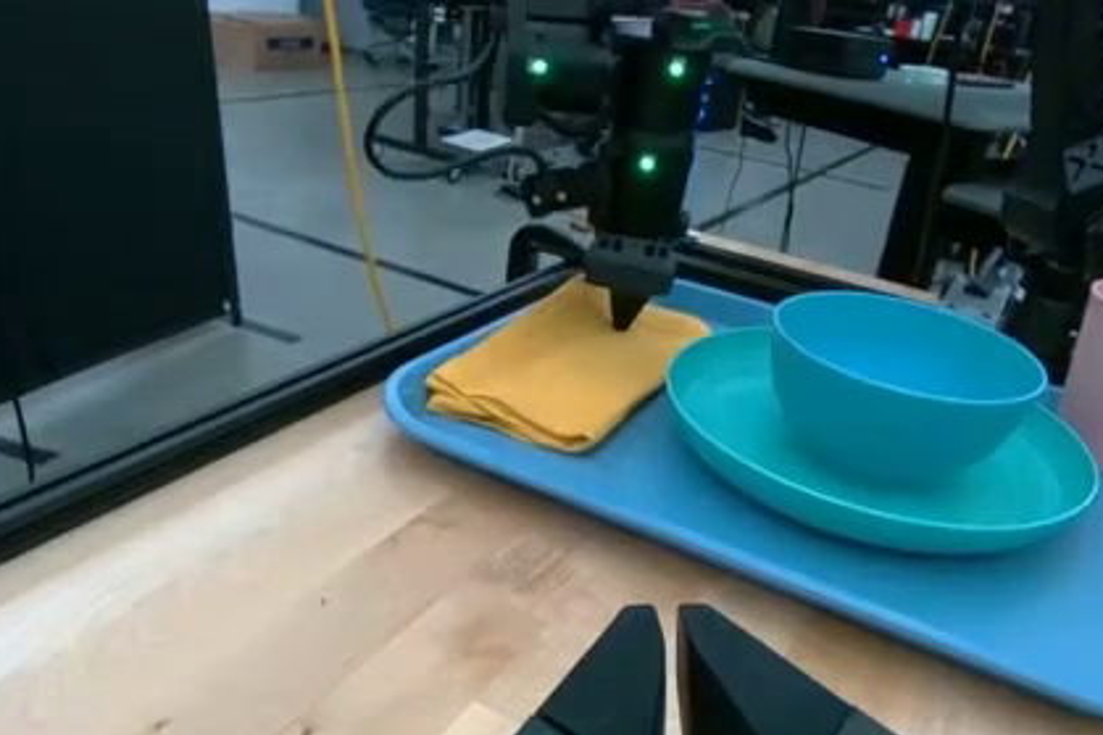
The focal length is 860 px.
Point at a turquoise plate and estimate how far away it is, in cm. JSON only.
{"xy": [1022, 491], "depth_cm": 48.3}
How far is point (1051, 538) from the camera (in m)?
0.465
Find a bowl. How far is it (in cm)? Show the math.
Pixel: (864, 391)
Edges: (774, 373), (1025, 408)
Apparent size = √((1025 - 774)² + (408 - 373)²) = 253 px
True size ≈ 12.3 cm
Distance = focal length × true size / apparent size = 860 × 12.3 / 253 = 41.8 cm
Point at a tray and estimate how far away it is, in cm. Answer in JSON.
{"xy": [1091, 617], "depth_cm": 40.8}
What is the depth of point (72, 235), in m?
2.038
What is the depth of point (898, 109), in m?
1.061
